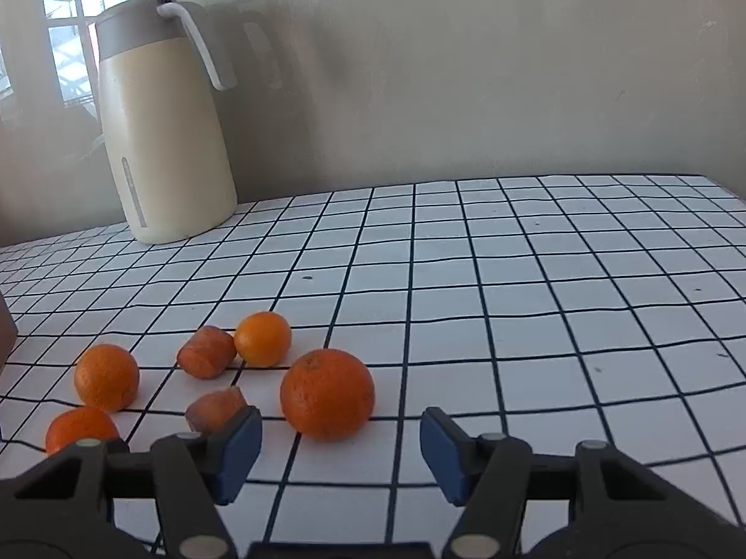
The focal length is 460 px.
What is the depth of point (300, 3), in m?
0.452
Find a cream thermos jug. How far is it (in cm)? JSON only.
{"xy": [161, 129], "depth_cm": 42.3}
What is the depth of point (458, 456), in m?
0.093
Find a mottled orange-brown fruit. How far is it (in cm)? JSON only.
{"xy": [326, 394], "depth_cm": 19.3}
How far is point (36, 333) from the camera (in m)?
0.354
